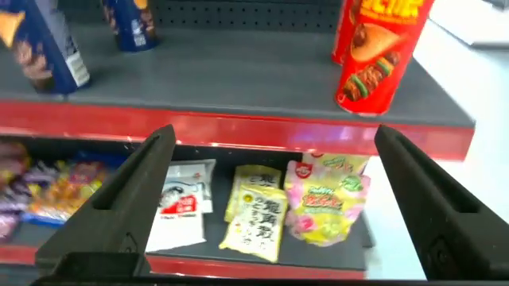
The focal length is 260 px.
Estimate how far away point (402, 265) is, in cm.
115.0
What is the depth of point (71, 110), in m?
0.313
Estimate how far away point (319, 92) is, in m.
0.343
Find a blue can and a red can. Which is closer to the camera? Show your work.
Blue can: at (128, 15), depth ≈ 40.1 cm
Red can: at (391, 20), depth ≈ 23.4 cm
Comparison: 23.4 < 40.1
Closer: red can
